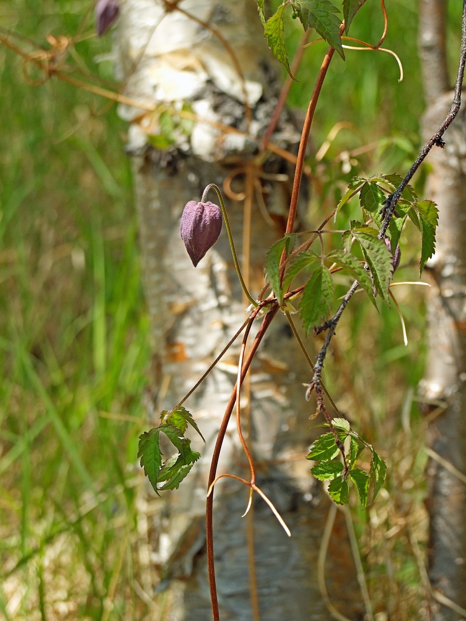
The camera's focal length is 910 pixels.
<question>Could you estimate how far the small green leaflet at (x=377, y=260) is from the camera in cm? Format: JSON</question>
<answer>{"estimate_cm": 34.3}</answer>
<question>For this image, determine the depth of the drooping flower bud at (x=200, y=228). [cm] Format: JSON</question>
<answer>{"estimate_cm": 40.2}</answer>
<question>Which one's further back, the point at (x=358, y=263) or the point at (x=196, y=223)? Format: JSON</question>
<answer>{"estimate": "point at (x=196, y=223)"}</answer>
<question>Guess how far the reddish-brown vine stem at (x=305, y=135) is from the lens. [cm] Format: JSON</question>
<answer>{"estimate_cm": 36.7}</answer>
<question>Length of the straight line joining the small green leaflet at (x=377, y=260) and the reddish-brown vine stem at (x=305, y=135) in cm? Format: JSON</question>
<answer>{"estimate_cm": 6.2}</answer>
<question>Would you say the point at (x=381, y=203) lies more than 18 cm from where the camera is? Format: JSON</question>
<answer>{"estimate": true}</answer>
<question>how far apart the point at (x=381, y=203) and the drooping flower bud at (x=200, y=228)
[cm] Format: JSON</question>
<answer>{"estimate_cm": 8.1}</answer>
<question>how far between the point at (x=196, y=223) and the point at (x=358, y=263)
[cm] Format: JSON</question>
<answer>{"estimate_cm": 8.7}</answer>
